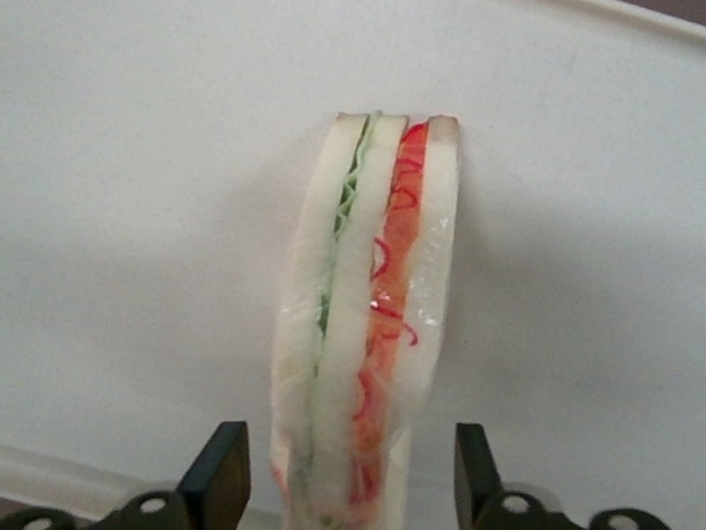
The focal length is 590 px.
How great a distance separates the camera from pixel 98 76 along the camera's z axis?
228 mm

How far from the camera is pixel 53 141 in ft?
0.78

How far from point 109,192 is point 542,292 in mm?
178

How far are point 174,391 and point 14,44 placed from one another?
5.97 inches

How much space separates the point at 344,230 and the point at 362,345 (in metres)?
0.04

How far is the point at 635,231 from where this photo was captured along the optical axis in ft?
0.72

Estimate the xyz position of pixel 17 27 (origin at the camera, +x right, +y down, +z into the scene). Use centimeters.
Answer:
(-12.5, -8.9, 22.7)

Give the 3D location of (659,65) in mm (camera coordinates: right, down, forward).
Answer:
(111, -72, 202)

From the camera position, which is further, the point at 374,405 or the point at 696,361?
the point at 696,361

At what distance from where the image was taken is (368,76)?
0.22 m

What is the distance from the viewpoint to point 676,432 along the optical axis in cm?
24.2

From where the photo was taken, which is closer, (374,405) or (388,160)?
(374,405)

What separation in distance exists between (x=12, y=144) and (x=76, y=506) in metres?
0.17

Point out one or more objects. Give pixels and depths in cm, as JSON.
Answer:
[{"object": "tray", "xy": [109, 192], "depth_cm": 24.1}, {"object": "sandwich", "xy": [365, 314], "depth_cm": 15.7}]

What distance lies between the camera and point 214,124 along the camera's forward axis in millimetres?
228

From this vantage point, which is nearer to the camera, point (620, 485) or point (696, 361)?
point (696, 361)

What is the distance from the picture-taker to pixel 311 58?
21.7 cm

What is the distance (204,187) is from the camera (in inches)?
9.29
